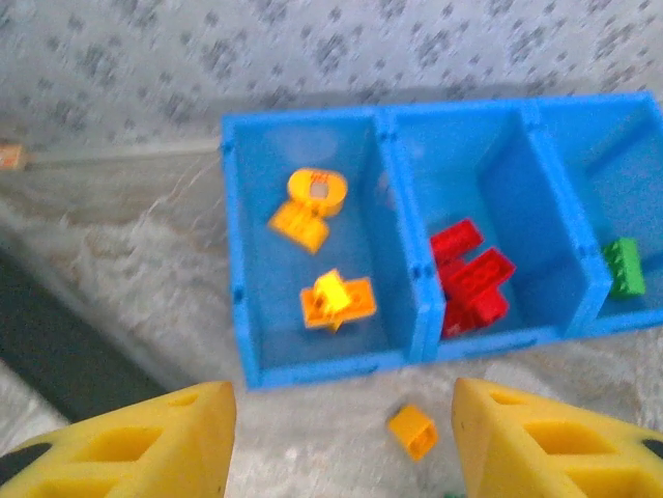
Depth estimate for the point at <600, 101>, please.
A: 622 millimeters
B: 428 millimeters
B

How far from the camera would you say the point at <92, 214> is?
A: 949 millimeters
B: 441 millimeters
C: 205 millimeters
D: 95 millimeters
B

Need depth of the point at <238, 273> from the camera.
A: 315 millimeters
B: 164 millimeters
A

From this vantage point, how far off is the point at <645, 64>?
A: 2591 millimeters
B: 534 millimeters
C: 904 millimeters
D: 1530 millimeters
B

Which lies at a shorter distance from the camera: the point at <286, 368> or the point at <149, 221>?
A: the point at <149, 221>
B: the point at <286, 368>
B

Find the distance between the point at <523, 110> and the camera.
A: 409 millimeters
B: 235 millimeters
C: 711 millimeters
A

